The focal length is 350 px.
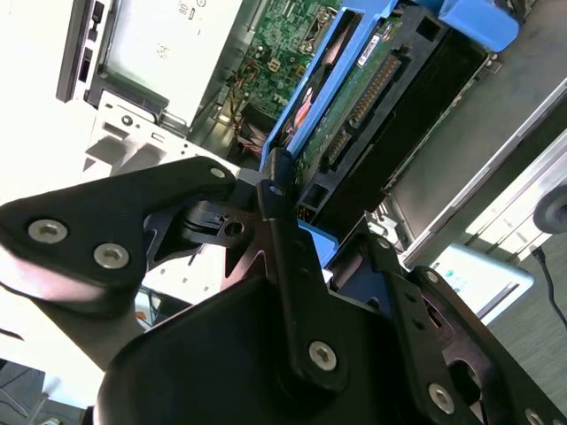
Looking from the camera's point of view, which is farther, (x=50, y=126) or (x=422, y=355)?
(x=50, y=126)

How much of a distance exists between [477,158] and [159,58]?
300 millimetres

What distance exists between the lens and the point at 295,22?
371 millimetres

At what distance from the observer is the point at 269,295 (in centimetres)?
8.1

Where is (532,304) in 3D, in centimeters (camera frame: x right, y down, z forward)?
(125.5, 47.2, 174.0)

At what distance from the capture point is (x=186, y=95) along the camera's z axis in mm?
281

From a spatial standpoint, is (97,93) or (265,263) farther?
(97,93)

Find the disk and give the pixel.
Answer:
(372, 98)

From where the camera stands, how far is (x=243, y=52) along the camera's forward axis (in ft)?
1.28

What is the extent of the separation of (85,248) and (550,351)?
98.99 inches

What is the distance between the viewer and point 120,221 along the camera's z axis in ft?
0.26

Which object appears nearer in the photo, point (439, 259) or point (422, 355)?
point (422, 355)

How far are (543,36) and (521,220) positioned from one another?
0.898 feet

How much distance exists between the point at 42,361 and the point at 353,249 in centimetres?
9.5

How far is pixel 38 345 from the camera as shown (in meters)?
0.07

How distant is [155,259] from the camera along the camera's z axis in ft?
0.35

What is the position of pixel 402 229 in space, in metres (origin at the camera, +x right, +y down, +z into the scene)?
(0.136, 0.022, 0.399)

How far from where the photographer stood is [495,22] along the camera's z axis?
100 millimetres
